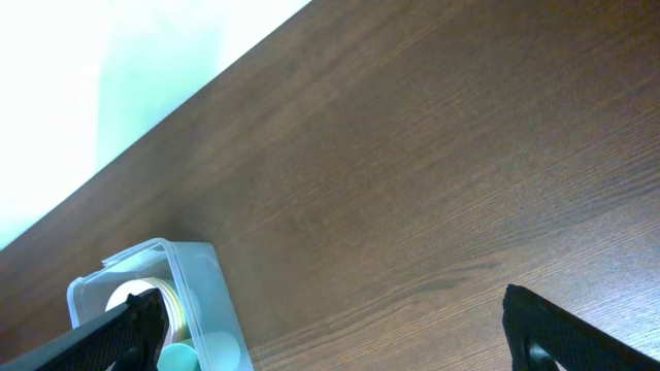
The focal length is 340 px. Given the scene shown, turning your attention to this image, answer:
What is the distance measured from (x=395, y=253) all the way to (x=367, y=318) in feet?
0.286

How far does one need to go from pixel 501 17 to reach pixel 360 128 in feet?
0.682

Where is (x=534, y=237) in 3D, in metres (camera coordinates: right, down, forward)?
(0.221, 0.057, 0.353)

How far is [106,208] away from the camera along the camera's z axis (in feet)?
1.883

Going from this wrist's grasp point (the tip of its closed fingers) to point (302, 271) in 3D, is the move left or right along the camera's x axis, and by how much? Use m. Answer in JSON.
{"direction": "left", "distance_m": 0.032}

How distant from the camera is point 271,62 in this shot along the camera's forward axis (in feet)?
1.606

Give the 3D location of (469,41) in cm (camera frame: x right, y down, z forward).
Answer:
(17.0, -17.0, 39.7)

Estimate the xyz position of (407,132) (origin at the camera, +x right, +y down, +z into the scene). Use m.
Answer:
(0.099, -0.064, 0.411)

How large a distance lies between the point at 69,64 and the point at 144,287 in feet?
0.954

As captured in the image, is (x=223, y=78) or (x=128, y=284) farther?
(x=223, y=78)

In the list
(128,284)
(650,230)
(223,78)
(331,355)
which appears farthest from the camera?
(223,78)

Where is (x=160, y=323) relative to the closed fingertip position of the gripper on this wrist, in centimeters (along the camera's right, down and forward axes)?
(-4.8, 0.5, 0.1)

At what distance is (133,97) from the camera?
1.594 feet

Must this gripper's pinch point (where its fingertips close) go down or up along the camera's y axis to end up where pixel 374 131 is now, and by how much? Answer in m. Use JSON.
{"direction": "up", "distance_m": 0.102}

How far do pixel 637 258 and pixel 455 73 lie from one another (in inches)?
10.38

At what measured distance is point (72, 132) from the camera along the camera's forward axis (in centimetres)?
49.2

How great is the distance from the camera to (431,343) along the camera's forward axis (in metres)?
0.377

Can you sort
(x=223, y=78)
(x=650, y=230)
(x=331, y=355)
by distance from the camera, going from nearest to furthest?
(x=650, y=230) → (x=331, y=355) → (x=223, y=78)

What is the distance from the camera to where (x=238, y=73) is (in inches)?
19.97

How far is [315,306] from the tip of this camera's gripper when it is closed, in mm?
356

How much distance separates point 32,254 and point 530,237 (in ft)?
2.714

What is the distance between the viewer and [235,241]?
0.479 m

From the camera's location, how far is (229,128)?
50.3 centimetres

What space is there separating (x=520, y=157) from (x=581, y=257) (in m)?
0.117

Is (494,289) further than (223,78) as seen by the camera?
No

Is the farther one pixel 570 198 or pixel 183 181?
pixel 183 181

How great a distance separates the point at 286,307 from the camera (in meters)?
0.442
